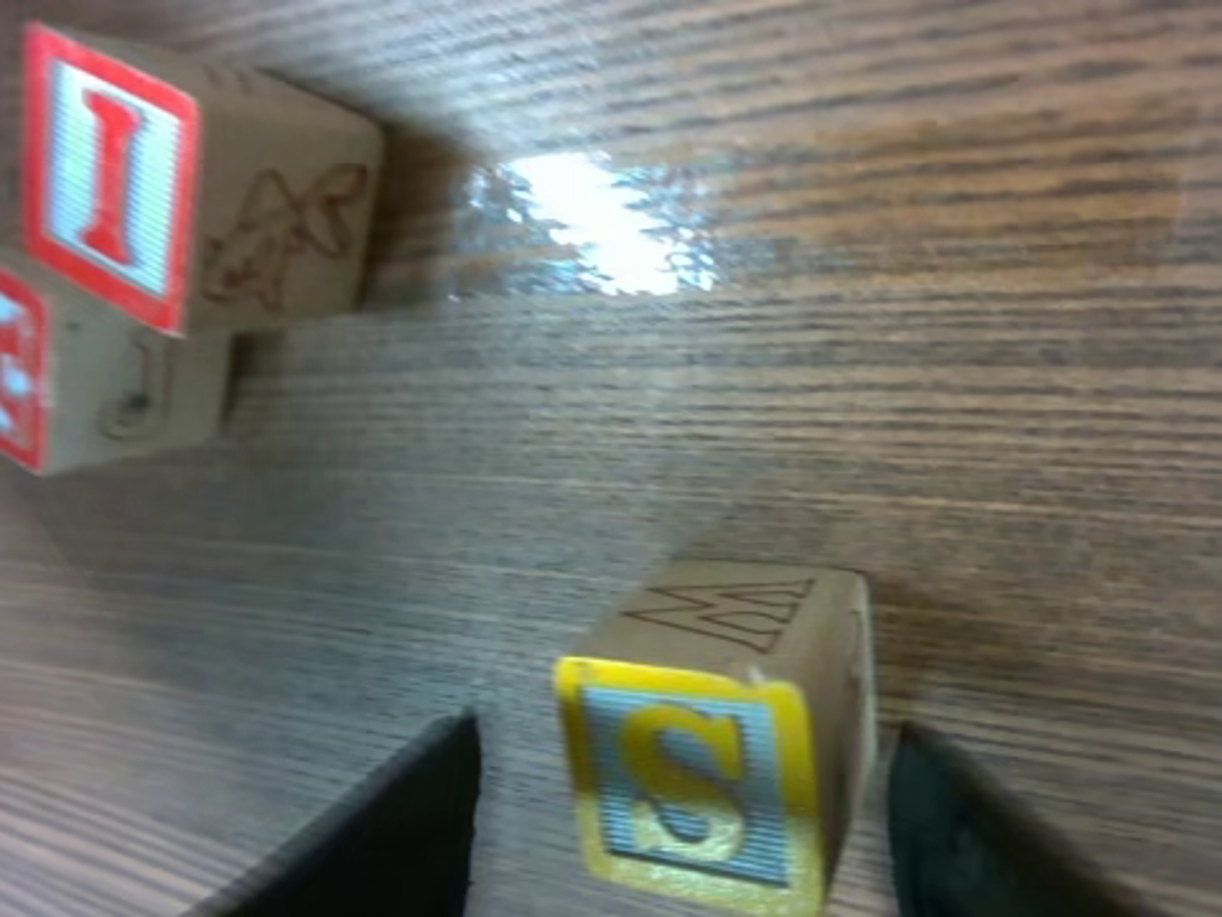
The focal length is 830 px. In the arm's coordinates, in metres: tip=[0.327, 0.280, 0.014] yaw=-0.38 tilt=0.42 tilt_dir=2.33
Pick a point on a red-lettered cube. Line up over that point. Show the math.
Red-lettered cube: pixel (77, 390)
Spot straight below the gripper: (682, 759)
Gap right in the image ≈ -0.096 m
Gap up in the image ≈ 0.036 m
Image right, in the arm's axes = (cos(yaw), sin(yaw)) = (cos(-0.38), sin(-0.38)) = (0.929, -0.371)
Image up, in the arm's axes = (-sin(yaw), cos(yaw)) = (0.371, 0.929)
Move = gap right * image right + gap up * image up = -0.096 * (0.929, -0.371) + 0.036 * (0.371, 0.929) = (-0.076, 0.069) m
Target = tip + move = (0.327, 0.280) + (-0.076, 0.069) = (0.251, 0.349) m
Length of the move = sqrt((-0.076)^2 + 0.069^2) = 0.103 m
Already lined up (within 0.02 m)? 0.103 >= 0.02, so no
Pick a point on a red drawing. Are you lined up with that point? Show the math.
Red drawing: pixel (288, 225)
Spot straight below the gripper: (682, 759)
Gap right in the image ≈ -0.061 m
Gap up in the image ≈ 0.060 m
Image right, in the arm's axes = (cos(yaw), sin(yaw)) = (cos(-0.38), sin(-0.38)) = (0.929, -0.371)
Image up, in the arm's axes = (-sin(yaw), cos(yaw)) = (0.371, 0.929)
Move = gap right * image right + gap up * image up = -0.061 * (0.929, -0.371) + 0.060 * (0.371, 0.929) = (-0.034, 0.078) m
Target = tip + move = (0.327, 0.280) + (-0.034, 0.078) = (0.293, 0.358) m
Length of the move = sqrt((-0.034)^2 + 0.078^2) = 0.085 m
Lined up (within 0.02 m)? 0.085 >= 0.02, so no
